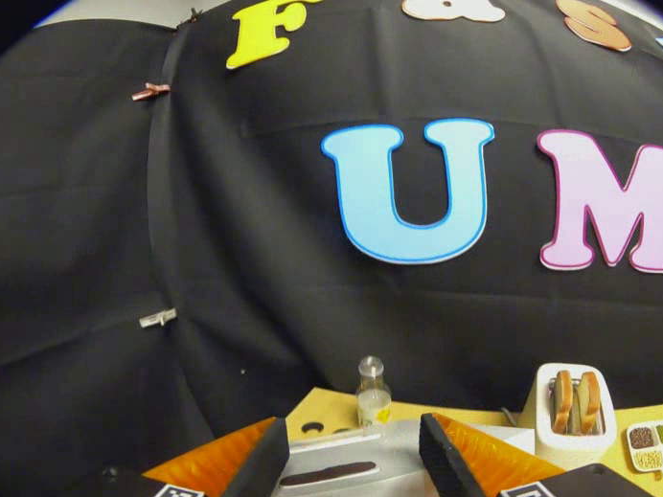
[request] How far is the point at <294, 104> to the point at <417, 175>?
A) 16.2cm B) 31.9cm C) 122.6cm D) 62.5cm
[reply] B
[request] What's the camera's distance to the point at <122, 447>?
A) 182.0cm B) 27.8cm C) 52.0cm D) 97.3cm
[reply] C
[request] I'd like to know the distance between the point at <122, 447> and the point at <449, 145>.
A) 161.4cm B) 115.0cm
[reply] B
